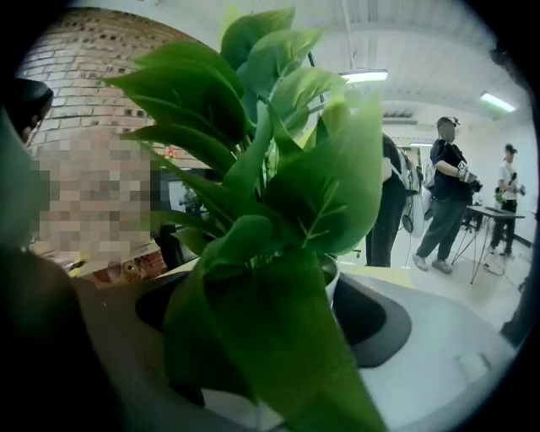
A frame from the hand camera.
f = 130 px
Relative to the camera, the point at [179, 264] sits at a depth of 0.359 metres.
